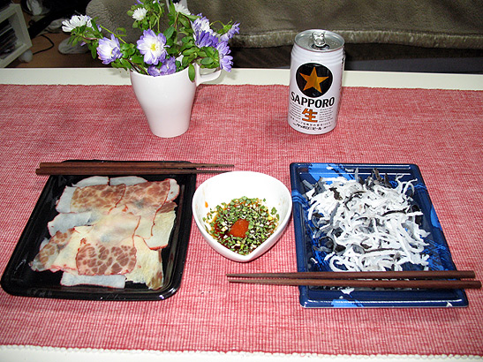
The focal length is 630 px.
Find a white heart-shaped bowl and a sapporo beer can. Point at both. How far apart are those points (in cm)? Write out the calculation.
White heart-shaped bowl: at (239, 190), depth ~ 67.4 cm
Sapporo beer can: at (315, 81), depth ~ 71.3 cm
Difference across the image ~ 15.1 cm
Depth difference = 71.3 - 67.4 = 3.9 cm
Straight-line distance = sqrt(difference across the image**2 + depth difference**2) = sqrt(15.1**2 + 3.9**2) = 15.6 cm
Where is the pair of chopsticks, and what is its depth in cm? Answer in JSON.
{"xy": [127, 168], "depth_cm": 69.9}
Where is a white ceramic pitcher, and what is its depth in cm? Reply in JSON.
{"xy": [169, 99], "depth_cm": 72.8}
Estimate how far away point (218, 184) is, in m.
0.664
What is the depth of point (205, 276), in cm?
61.7
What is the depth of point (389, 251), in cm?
61.0
